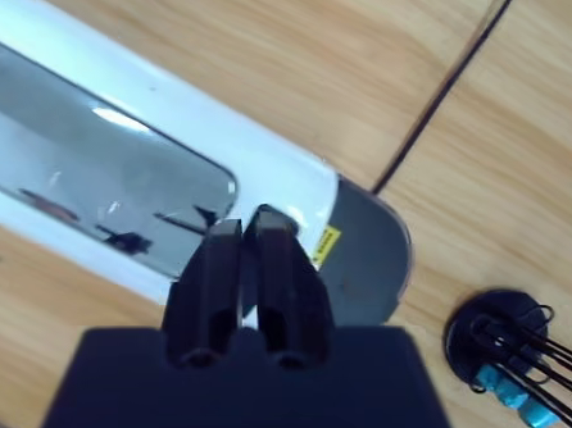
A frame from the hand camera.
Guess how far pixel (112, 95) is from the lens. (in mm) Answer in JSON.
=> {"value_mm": 145}
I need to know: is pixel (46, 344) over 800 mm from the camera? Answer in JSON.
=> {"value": false}
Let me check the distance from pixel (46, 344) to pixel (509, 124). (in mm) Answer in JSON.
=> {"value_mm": 506}
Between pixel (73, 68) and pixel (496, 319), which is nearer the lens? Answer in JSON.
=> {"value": "pixel (73, 68)"}
